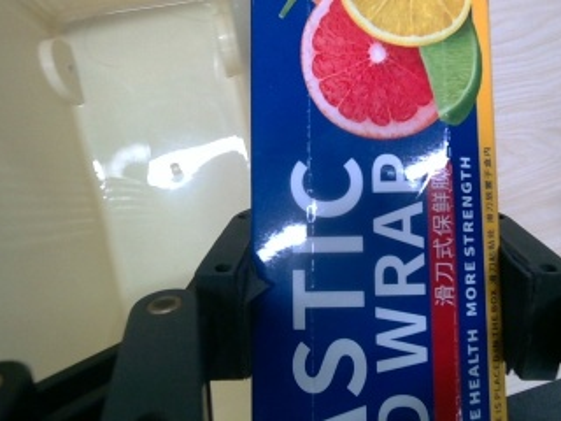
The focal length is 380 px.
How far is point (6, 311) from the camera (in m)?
0.202
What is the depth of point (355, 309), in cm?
7.9
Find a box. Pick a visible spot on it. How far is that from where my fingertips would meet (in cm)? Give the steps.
Where the fingertips would meet: at (362, 236), depth ~ 11.4 cm
Box: at (374, 171), depth ~ 8.2 cm
Forward = object depth - fingertip depth = 8.2 - 11.4 = -3.2 cm
Right of the fingertips ~ 0.0 cm
Down from the fingertips ~ -1.6 cm
Distance = sqrt(forward**2 + right**2 + down**2) = sqrt((-3.2)**2 + 0.0**2 + (-1.6)**2) = 3.6 cm
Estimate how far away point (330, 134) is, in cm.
8.2
